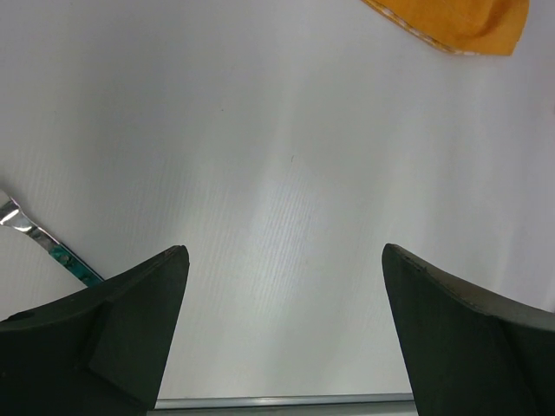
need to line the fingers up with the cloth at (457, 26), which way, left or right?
right

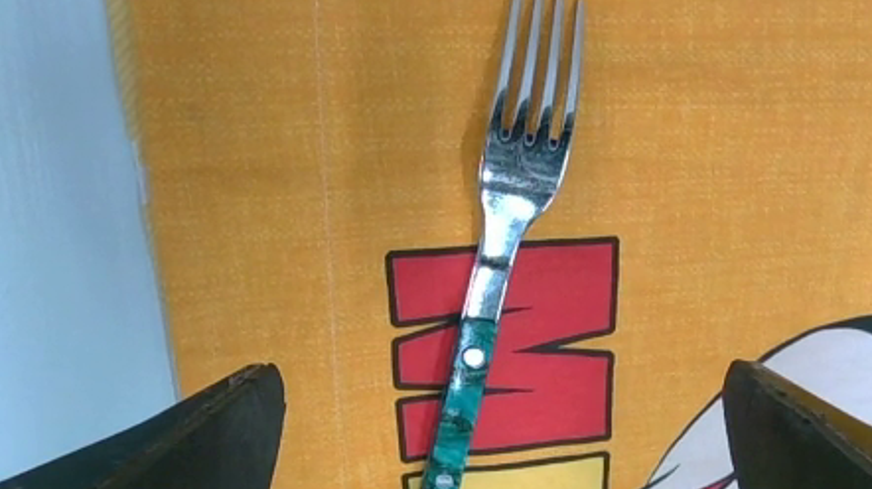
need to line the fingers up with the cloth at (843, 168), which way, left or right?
right

